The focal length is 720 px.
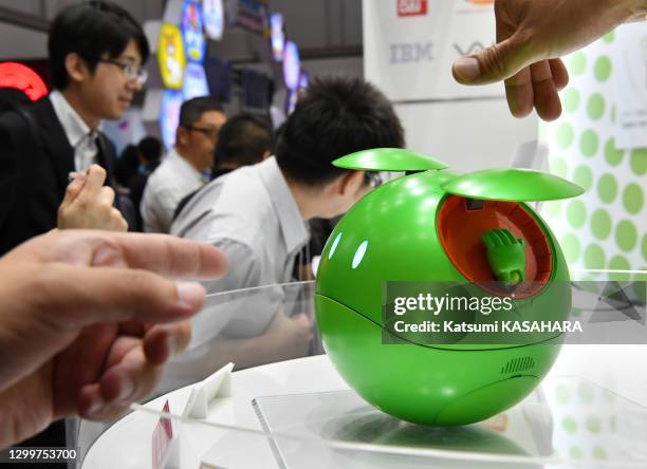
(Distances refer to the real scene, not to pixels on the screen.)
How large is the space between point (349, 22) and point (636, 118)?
7.13 metres

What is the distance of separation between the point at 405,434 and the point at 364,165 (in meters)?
0.27

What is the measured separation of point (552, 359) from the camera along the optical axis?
692mm

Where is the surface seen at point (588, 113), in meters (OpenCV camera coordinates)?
(1.01, -0.46, 2.75)

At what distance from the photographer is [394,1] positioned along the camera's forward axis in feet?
9.59

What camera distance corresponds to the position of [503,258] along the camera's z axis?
25.0 inches

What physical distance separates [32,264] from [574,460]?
14.5 inches

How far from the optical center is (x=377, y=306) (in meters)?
0.66

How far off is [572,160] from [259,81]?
4972 mm

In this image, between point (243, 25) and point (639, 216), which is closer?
point (639, 216)

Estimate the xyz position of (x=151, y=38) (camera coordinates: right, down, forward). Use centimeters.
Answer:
(-139, -159, 584)

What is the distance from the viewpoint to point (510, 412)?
2.44ft

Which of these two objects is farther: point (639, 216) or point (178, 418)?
point (639, 216)

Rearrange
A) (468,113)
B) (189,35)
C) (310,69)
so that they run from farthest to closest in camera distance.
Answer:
(310,69) → (189,35) → (468,113)

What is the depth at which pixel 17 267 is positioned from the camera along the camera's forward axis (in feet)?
1.43

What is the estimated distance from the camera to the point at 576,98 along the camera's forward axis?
2816 millimetres

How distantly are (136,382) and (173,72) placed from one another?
5163 mm

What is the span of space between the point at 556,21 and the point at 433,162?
0.22 metres

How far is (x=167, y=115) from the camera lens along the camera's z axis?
18.6 feet

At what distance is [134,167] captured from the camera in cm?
522

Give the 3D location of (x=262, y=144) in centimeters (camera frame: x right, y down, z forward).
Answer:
(-24, -35, 281)

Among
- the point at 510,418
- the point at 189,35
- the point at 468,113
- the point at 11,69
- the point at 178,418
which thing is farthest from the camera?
the point at 189,35

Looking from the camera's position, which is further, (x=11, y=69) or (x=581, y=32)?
(x=11, y=69)
